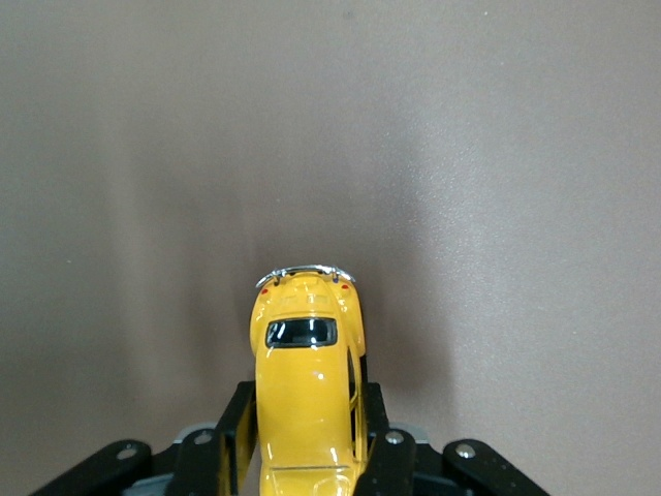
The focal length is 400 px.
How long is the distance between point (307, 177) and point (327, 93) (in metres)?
0.036

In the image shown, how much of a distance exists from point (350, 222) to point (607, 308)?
10.8cm

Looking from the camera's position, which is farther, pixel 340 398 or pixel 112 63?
pixel 112 63

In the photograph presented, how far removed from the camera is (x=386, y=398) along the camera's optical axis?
170mm

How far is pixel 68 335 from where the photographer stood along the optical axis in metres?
0.183

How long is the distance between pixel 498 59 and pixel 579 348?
121 millimetres

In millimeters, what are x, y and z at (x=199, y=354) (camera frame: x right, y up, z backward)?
(-59, -45, -177)

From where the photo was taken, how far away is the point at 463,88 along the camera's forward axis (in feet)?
0.526

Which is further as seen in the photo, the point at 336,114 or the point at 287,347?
the point at 336,114

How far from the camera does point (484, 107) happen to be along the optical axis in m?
0.160

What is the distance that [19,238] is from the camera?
18.3 cm

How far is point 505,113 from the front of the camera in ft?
0.522

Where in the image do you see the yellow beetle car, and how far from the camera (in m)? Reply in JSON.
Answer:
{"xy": [307, 398], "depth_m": 0.143}

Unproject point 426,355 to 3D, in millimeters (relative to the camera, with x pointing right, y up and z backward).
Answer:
(39, -43, -167)

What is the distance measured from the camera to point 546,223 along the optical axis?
159 millimetres

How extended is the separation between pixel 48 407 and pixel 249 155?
0.151 meters

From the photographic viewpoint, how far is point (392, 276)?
0.547 feet
